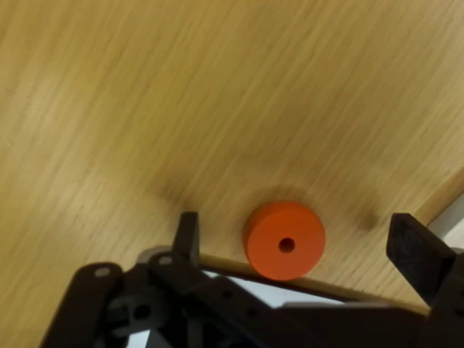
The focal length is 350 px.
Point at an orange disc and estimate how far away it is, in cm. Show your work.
Pixel: (276, 237)
Edge pixels: (242, 240), (325, 240)
Apparent size = 325 − 242 = 83 px
Physical size ≈ 3.7 cm
Distance from the camera = focal length × physical size / apparent size = 350 × 3.7 / 83 = 15.6 cm
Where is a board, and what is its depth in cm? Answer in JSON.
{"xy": [463, 231], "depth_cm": 16.0}
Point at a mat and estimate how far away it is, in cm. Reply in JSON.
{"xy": [282, 296], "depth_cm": 17.0}
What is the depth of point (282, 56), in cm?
14.1
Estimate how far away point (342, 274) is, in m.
0.177
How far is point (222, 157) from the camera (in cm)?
15.2
